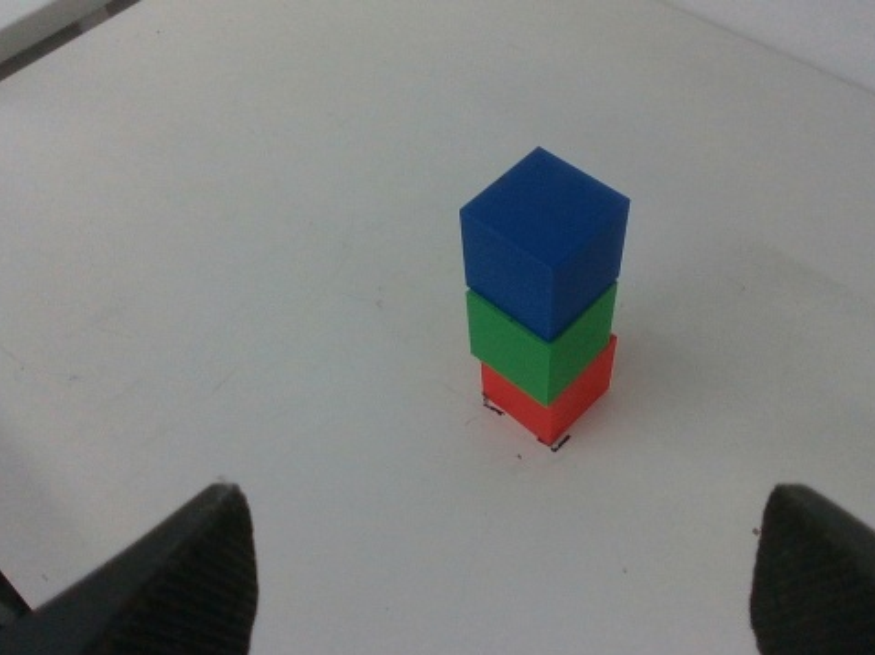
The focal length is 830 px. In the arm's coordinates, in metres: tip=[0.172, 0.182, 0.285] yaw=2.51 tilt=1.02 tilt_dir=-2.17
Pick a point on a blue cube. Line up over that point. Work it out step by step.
Blue cube: at (542, 222)
Where the gripper would land: below the image
Offset right in the image: about 0.020 m
Offset up in the image: about 0.192 m
Image right, in the arm's axes = (cos(yaw), sin(yaw)) = (cos(2.51), sin(2.51)) = (-0.807, 0.590)
Image up, in the arm's axes = (-sin(yaw), cos(yaw)) = (-0.590, -0.807)
Move = offset right * image right + offset up * image up = 0.020 * (-0.807, 0.590) + 0.192 * (-0.590, -0.807) = (-0.129, -0.143) m
Target = tip + move = (0.172, 0.182) + (-0.129, -0.143) = (0.043, 0.039) m
Distance to move = sqrt((-0.129)^2 + (-0.143)^2) = 0.193 m
Lined up to begin with (within 0.02 m)? 0.193 >= 0.02, so no
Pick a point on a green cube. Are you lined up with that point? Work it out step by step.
Green cube: at (539, 365)
Where the gripper would land: below the image
Offset right in the image: about 0.022 m
Offset up in the image: about 0.177 m
Image right, in the arm's axes = (cos(yaw), sin(yaw)) = (cos(2.51), sin(2.51)) = (-0.807, 0.590)
Image up, in the arm's axes = (-sin(yaw), cos(yaw)) = (-0.590, -0.807)
Move = offset right * image right + offset up * image up = 0.022 * (-0.807, 0.590) + 0.177 * (-0.590, -0.807) = (-0.122, -0.130) m
Target = tip + move = (0.172, 0.182) + (-0.122, -0.130) = (0.050, 0.052) m
Distance to move = sqrt((-0.122)^2 + (-0.130)^2) = 0.178 m
Lined up (within 0.02 m)? 0.178 >= 0.02, so no
